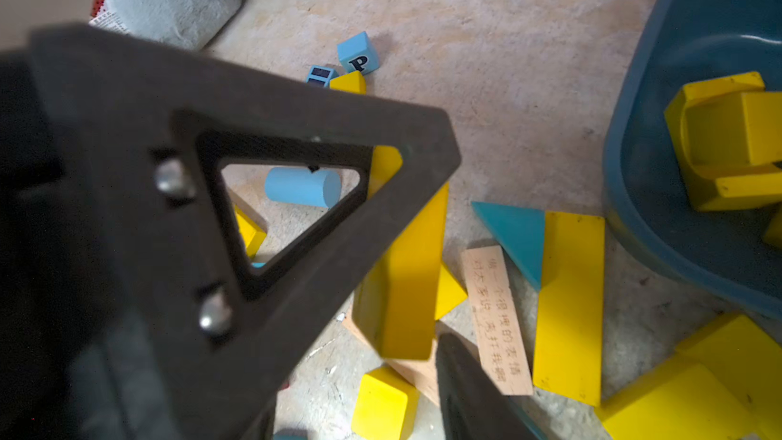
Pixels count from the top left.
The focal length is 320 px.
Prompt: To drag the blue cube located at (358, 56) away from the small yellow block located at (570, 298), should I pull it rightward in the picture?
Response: No

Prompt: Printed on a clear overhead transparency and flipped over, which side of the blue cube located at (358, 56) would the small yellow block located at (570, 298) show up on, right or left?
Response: Left

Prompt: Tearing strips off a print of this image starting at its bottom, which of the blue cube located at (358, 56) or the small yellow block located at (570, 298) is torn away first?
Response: The small yellow block

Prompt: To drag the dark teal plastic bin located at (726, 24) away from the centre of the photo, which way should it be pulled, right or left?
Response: Right

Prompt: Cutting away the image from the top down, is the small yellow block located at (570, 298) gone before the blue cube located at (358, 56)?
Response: No

